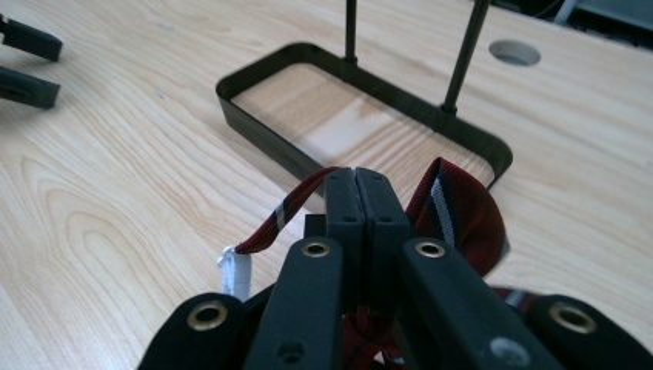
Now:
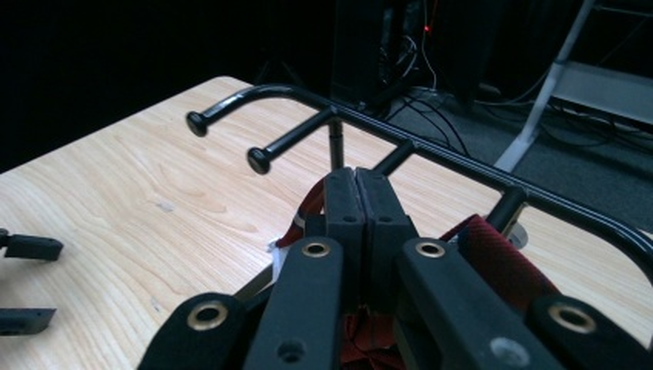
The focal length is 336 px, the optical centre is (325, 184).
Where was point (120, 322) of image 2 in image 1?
[125, 105]
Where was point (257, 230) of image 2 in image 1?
[263, 44]
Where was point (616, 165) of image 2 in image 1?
hidden
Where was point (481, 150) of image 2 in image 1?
hidden
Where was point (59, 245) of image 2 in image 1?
[58, 42]
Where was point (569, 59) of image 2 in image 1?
out of view
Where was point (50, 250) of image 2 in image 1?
[49, 45]
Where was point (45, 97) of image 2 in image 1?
out of view
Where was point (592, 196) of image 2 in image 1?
hidden
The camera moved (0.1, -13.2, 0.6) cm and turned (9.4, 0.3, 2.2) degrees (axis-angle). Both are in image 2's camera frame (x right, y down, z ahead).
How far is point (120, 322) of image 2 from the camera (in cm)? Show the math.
Match in image 1: (125, 105)
Lens distortion: small
Corrected for the turn = (125, 105) rotated by (-9.4, -0.3, -2.2) degrees = (125, 169)
Shift in y = 169 - 322 = -153 px
Pixels from centre = 169 - 184 = -15 px
Depth = (focal length * move down - pixels from centre * move ahead) / shift = (336 * (-13.2) - (-15) * 0.6) / (-153) = (-4435.2 - (-9)) / (-153) = -4426.2 / (-153) = 28.9 cm
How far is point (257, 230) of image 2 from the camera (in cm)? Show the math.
Match in image 1: (263, 44)
Lens distortion: small
Corrected for the turn = (263, 44) rotated by (-9.4, -0.3, -2.2) degrees = (260, 107)
Shift in y = 107 - 230 = -123 px
Pixels from centre = 107 - 184 = -77 px
Depth = (focal length * move down - pixels from centre * move ahead) / shift = (336 * (-13.2) - (-77) * 0.6) / (-123) = (-4435.2 - (-46.2)) / (-123) = -4389 / (-123) = 35.7 cm
